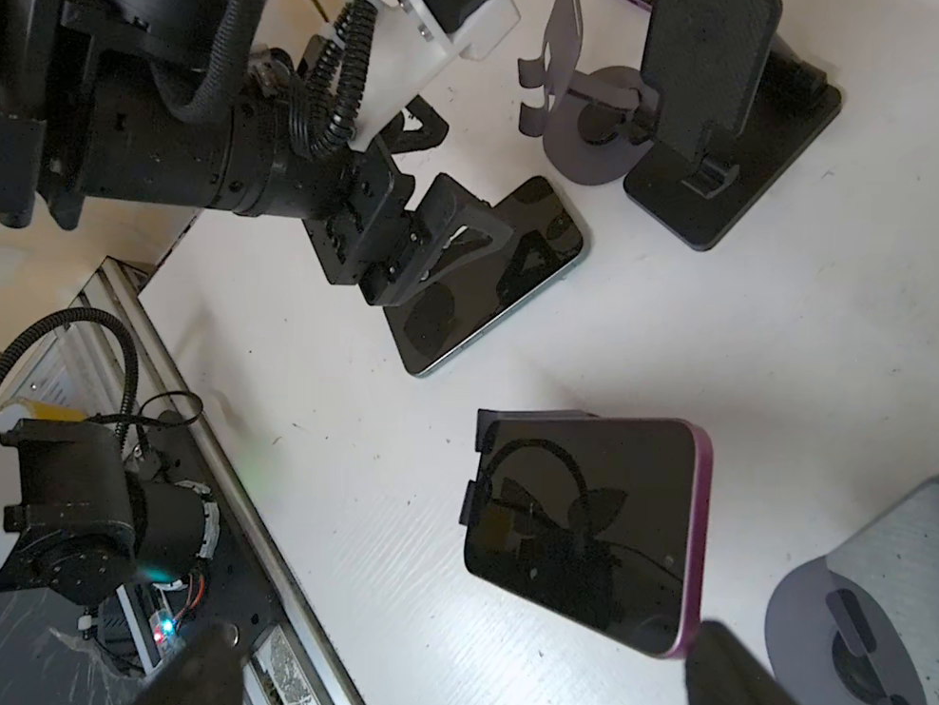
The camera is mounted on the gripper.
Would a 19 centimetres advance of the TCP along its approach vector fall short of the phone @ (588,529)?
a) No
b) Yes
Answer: a
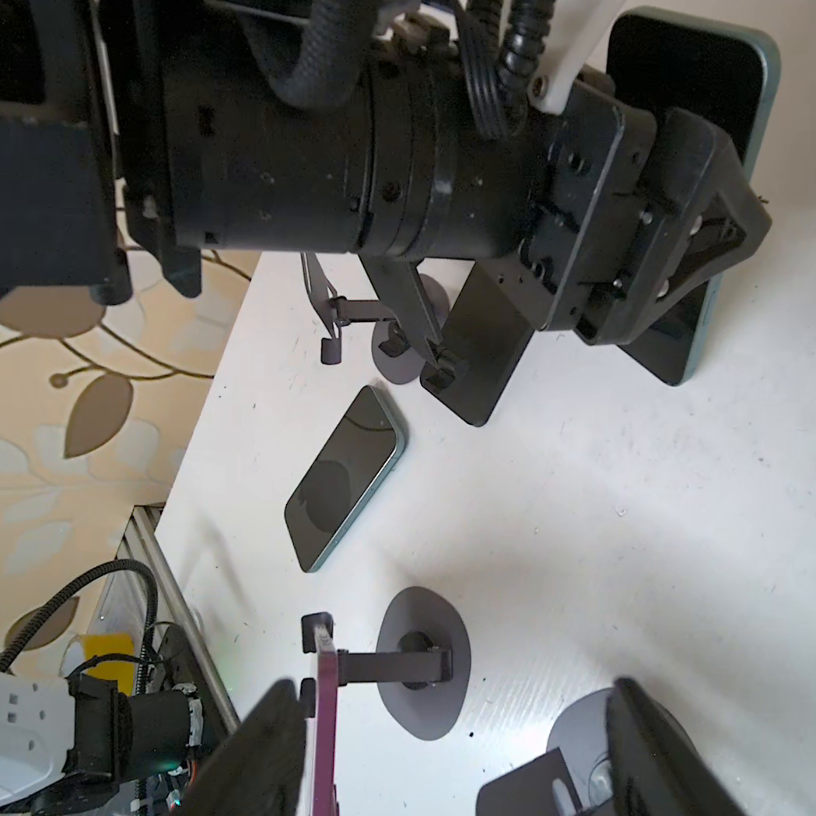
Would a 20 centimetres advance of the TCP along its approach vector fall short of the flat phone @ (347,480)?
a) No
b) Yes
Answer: b
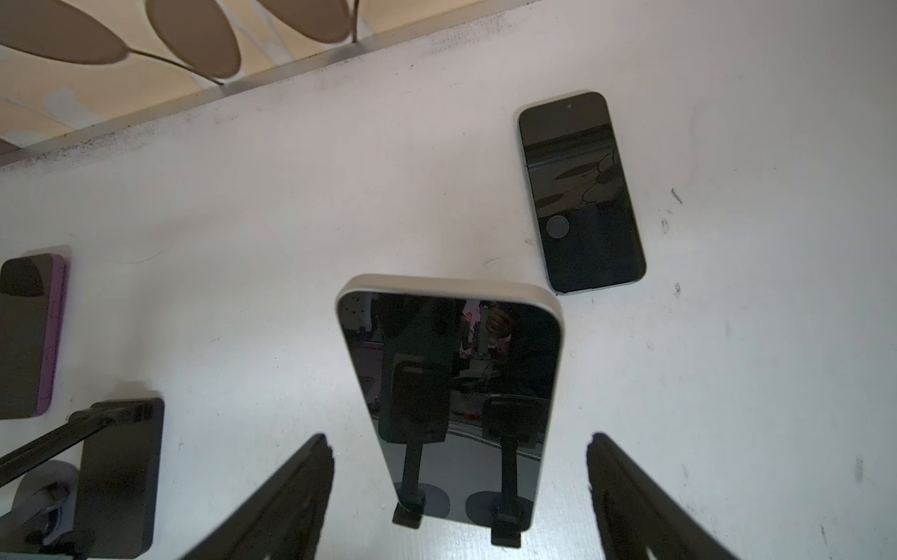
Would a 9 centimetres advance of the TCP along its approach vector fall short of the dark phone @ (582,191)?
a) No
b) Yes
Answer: b
